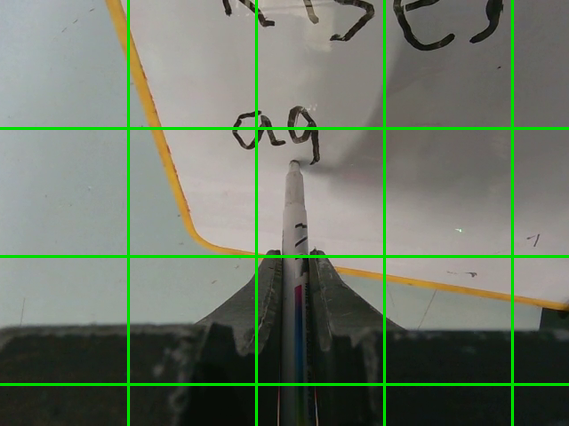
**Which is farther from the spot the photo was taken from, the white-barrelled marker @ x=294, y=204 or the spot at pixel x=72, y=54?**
The spot at pixel x=72, y=54

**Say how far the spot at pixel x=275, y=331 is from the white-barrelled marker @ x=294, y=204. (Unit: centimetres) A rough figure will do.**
7 cm

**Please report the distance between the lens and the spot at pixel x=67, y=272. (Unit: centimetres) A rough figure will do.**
29 cm

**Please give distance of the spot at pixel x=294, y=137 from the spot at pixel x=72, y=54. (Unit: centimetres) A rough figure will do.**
23 cm

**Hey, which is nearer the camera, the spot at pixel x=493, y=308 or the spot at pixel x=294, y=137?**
The spot at pixel x=294, y=137

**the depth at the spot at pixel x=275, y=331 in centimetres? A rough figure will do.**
9 cm

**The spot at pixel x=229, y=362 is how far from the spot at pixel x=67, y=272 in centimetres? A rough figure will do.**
29 cm

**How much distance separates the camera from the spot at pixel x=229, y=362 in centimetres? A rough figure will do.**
4 cm

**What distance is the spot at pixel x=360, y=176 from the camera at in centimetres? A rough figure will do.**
17 cm

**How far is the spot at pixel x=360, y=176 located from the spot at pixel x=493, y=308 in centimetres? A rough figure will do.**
14 cm

